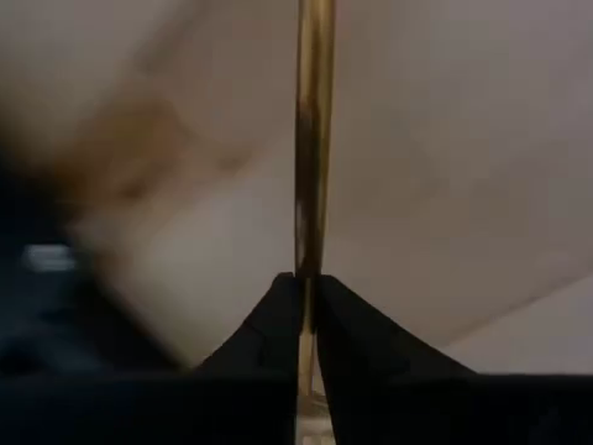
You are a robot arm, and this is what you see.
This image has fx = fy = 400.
larger camera distance the spot at pixel (201, 157) or the spot at pixel (151, 318): spot at pixel (151, 318)
the spot at pixel (274, 166) observed depth (cm): 13
lens-to-spot at pixel (566, 111) distance (cm): 12
the spot at pixel (379, 262) z-depth (cm): 14
distance camera to the spot at pixel (565, 186) (cm): 12
